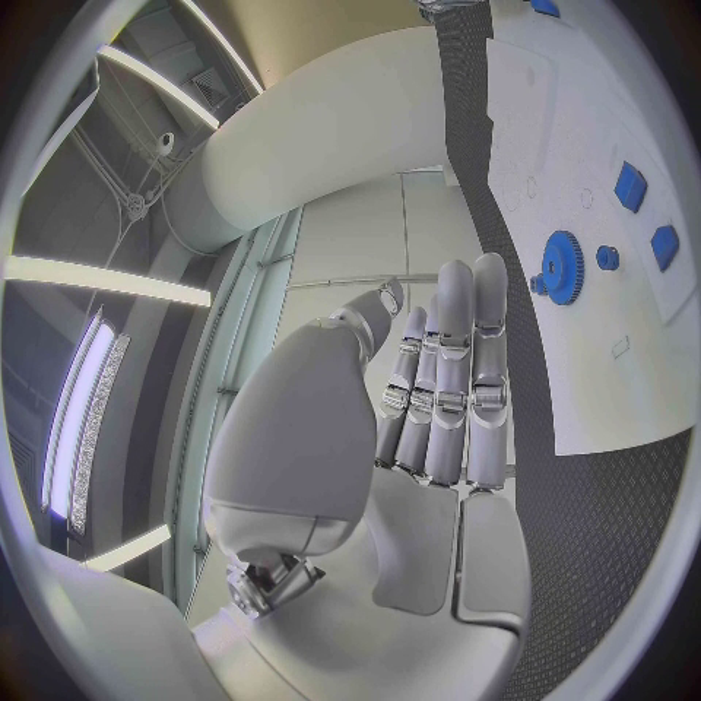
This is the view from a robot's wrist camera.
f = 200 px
From where the camera is, is the spot at <272, 263> the more distant one compared to the spot at <194, 510>? Yes or no? Answer: yes
From the viewpoint of this shot, is the spot at <206, 212> under 3m away? Yes or no? Answer: yes
how far away is the spot at <265, 282> from the spot at <206, 212> Answer: 0.81m
Need the closer of the spot at <460, 254> and the spot at <392, 206> to the camera. Answer: the spot at <460, 254>
